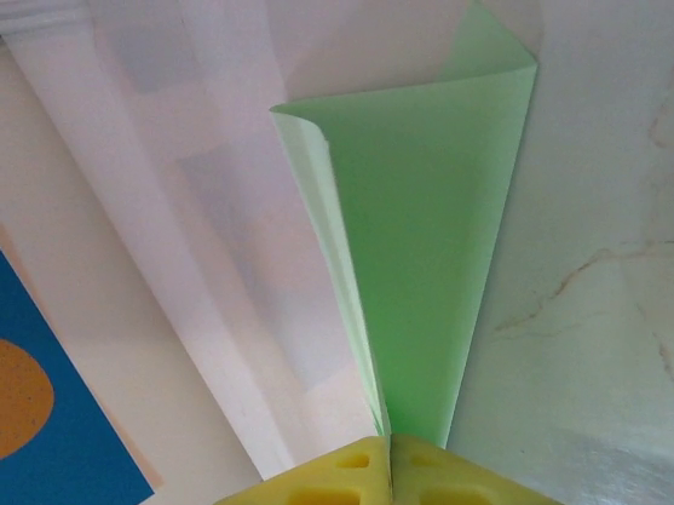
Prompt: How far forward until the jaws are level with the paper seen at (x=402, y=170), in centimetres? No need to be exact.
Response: 2 centimetres

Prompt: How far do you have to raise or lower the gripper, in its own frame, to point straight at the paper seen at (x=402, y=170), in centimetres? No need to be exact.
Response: up: 5 centimetres

